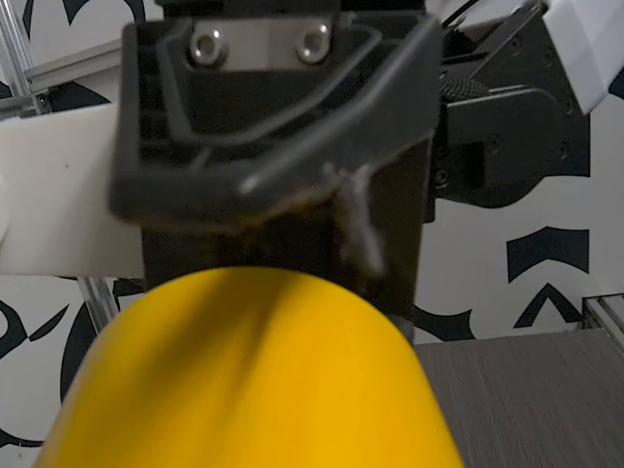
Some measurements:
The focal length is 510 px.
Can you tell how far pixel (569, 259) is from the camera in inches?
30.1 inches
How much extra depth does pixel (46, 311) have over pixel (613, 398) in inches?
6.5 inches
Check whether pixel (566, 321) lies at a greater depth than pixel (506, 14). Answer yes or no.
yes
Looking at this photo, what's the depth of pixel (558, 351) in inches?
26.7 inches
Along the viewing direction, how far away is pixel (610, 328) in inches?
27.8 inches
